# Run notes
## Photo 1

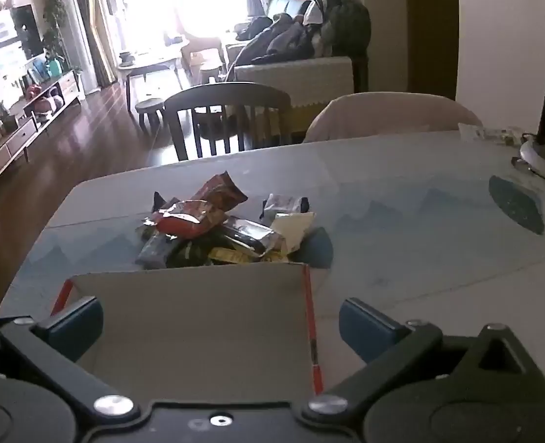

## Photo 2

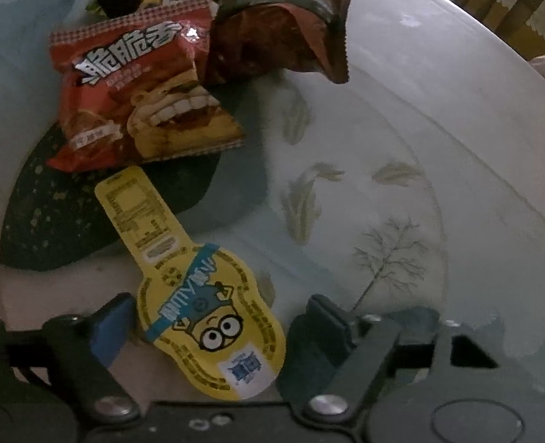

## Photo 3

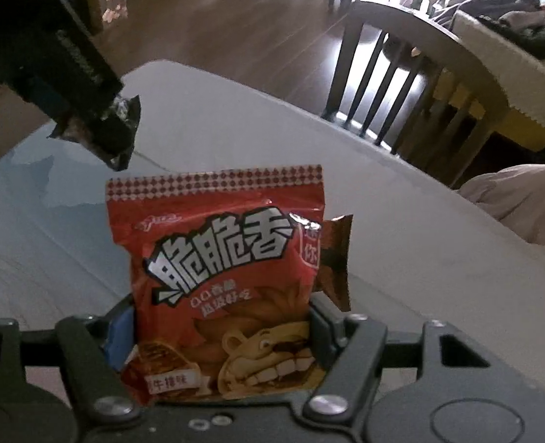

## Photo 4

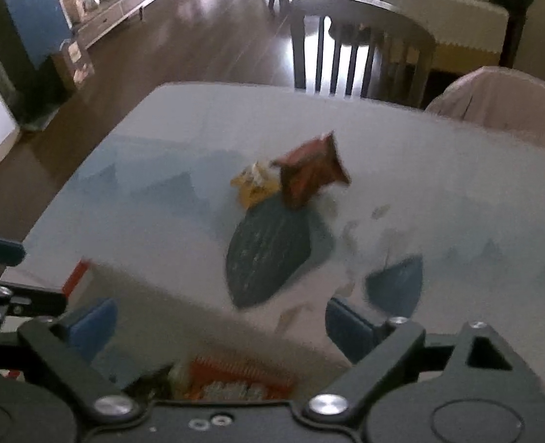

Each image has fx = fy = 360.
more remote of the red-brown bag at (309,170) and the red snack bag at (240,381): the red-brown bag
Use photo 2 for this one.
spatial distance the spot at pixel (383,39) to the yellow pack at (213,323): 23.2 cm
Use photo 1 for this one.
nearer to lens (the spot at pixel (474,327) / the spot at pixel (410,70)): the spot at pixel (474,327)
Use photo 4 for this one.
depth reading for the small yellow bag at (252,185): 47.0 cm
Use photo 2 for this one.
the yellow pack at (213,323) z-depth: 14.6 cm
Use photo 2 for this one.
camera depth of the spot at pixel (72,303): 14.8 cm
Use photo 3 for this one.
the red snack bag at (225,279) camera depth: 11.5 cm
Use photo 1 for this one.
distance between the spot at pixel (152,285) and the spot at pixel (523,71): 112.5 cm
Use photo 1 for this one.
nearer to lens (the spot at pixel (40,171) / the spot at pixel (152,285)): the spot at pixel (152,285)
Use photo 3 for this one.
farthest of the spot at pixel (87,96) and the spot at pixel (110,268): the spot at pixel (110,268)
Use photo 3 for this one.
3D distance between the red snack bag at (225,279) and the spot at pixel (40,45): 10.8 cm
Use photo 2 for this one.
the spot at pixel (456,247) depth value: 19.0 cm
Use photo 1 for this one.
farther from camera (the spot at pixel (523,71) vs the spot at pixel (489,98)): the spot at pixel (489,98)
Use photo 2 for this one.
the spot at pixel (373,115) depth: 21.2 cm
